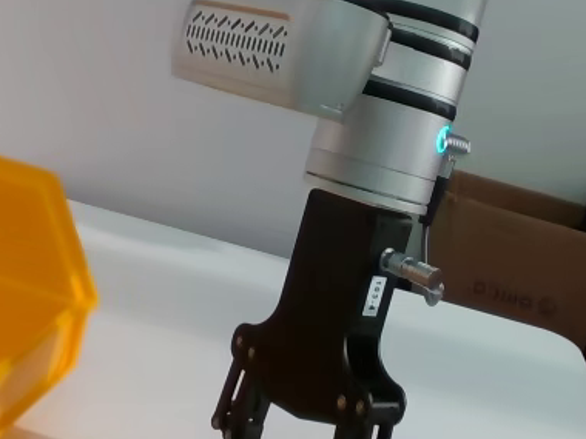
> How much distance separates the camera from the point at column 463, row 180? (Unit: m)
3.08 metres.
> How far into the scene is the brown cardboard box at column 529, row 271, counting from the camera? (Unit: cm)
268 centimetres.
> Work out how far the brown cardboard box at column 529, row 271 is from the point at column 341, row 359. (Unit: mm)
2394 millimetres.
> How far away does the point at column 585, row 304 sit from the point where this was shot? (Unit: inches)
104 inches.
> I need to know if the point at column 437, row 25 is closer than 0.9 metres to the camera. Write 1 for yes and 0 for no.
1
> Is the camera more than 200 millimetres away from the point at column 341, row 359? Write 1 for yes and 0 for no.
1
